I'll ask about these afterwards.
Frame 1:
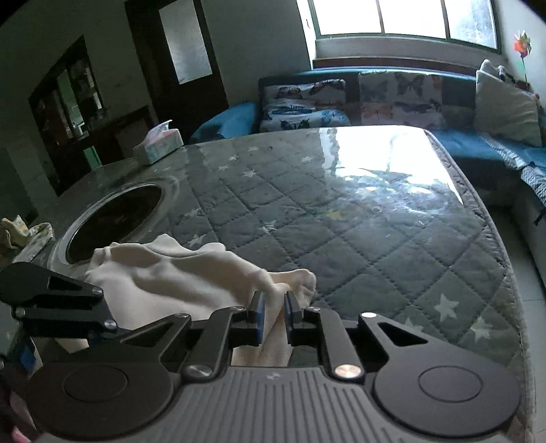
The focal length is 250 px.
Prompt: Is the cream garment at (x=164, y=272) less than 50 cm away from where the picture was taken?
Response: yes

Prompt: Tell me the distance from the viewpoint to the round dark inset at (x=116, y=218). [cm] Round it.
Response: 42

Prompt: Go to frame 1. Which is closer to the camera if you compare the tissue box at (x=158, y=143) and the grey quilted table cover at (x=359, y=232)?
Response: grey quilted table cover

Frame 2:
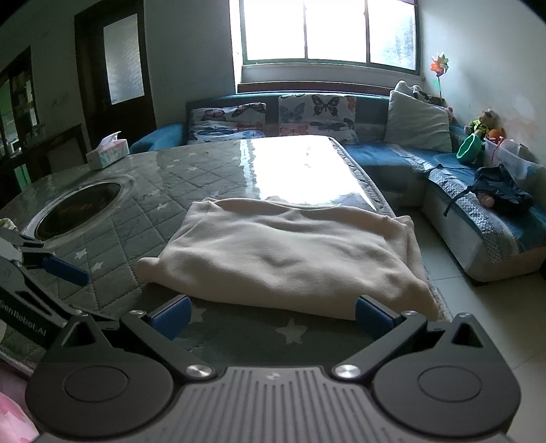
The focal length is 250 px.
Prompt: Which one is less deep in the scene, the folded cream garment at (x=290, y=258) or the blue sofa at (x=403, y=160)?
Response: folded cream garment

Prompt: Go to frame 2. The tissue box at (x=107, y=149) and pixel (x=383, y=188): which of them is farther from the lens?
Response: pixel (x=383, y=188)

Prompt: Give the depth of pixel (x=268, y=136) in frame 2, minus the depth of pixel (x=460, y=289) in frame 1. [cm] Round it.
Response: 169

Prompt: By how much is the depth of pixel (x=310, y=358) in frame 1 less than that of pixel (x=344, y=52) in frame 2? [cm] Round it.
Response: 204

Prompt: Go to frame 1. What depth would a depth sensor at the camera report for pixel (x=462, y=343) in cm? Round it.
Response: 14

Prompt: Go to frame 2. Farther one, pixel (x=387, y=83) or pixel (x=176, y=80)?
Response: pixel (x=387, y=83)

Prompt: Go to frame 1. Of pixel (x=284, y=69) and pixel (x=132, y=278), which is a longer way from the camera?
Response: pixel (x=284, y=69)

